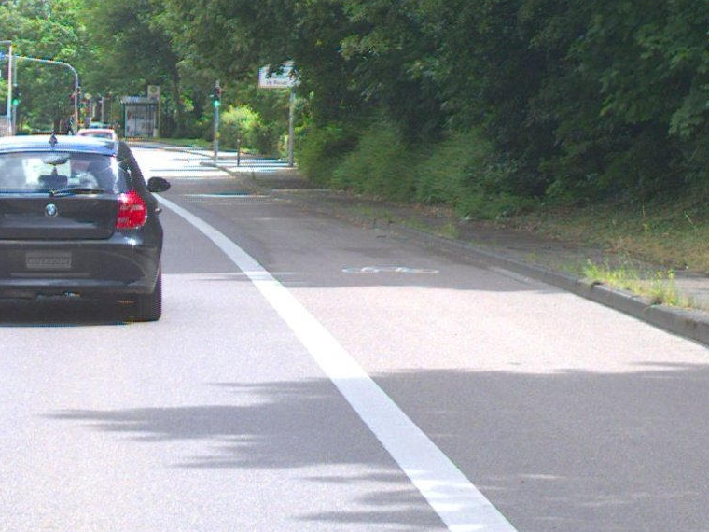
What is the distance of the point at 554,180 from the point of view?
47.7m

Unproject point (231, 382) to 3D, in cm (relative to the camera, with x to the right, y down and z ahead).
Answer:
(-74, 70, 1944)

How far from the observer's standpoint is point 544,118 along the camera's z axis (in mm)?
47931

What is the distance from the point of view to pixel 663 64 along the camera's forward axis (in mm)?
39383

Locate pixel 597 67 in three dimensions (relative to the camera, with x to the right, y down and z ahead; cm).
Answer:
(339, -276, 4481)

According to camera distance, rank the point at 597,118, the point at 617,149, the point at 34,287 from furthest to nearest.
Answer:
1. the point at 617,149
2. the point at 597,118
3. the point at 34,287

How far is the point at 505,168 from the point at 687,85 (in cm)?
874

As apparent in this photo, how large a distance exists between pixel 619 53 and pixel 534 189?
8348 mm

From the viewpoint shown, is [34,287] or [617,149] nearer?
[34,287]

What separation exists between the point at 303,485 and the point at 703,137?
28.8 metres

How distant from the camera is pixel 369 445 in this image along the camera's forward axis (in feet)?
51.1

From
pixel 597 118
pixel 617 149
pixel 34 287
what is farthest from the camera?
pixel 617 149

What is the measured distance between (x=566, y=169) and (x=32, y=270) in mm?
25484

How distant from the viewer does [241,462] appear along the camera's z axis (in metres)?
14.7

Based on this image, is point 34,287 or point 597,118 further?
point 597,118

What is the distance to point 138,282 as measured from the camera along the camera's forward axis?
77.0 ft

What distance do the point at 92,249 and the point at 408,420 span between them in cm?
691

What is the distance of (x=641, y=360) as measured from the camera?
70.4 ft

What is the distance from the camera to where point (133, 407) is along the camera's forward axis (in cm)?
1760

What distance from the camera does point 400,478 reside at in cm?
1408

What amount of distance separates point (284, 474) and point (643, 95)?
85.0ft

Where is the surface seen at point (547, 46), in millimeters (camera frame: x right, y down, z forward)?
(2949, -3346, 49131)
